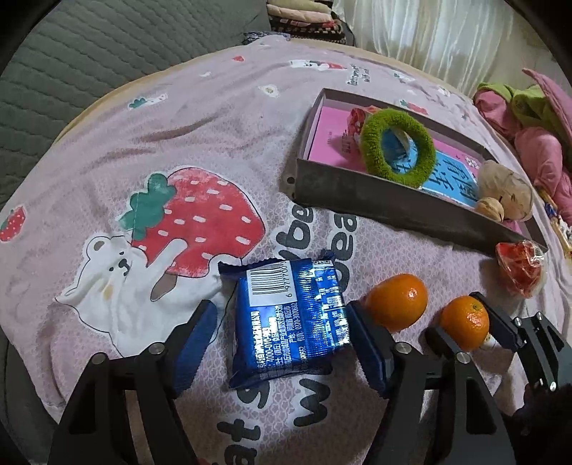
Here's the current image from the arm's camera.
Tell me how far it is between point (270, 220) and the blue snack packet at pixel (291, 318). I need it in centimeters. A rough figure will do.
7

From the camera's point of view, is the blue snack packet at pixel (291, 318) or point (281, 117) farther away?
point (281, 117)

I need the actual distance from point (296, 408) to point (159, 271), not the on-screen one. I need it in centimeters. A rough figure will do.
11

